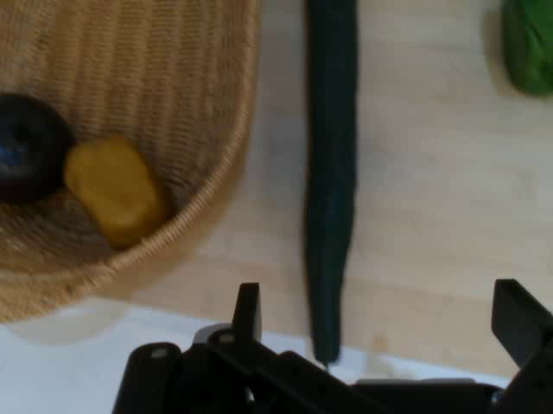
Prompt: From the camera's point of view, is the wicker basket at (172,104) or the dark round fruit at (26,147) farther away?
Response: wicker basket

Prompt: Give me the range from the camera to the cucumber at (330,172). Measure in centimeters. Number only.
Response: 37.1

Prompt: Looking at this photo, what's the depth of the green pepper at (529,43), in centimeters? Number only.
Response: 35.9

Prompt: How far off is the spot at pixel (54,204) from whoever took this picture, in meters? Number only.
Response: 0.407

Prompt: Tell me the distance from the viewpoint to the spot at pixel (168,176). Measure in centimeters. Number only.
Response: 40.0

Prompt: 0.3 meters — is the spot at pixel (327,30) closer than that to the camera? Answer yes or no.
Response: No.

